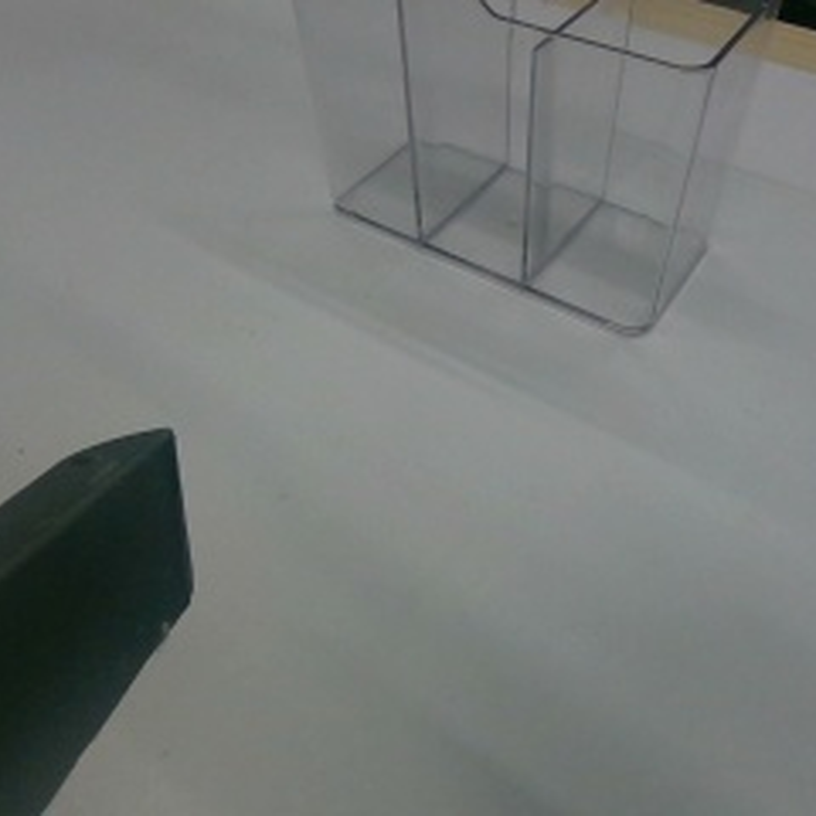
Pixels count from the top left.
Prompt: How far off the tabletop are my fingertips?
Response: I'd estimate 7.5 centimeters.

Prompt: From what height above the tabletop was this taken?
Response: It's 16.6 centimeters up.

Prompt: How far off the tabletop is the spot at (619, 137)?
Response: Its height is 6.4 centimeters.

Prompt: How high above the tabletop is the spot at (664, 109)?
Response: It's 7.5 centimeters up.

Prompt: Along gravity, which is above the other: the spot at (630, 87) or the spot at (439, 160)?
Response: The spot at (630, 87) is higher.

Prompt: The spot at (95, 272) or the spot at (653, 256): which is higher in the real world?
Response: The spot at (653, 256) is higher.

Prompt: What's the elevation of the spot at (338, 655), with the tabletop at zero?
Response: Its height is 0.0 centimeters.

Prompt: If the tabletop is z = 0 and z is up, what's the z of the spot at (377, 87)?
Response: Its height is 5.4 centimeters.

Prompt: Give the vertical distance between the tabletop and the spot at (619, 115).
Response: Its height is 7.0 centimeters.

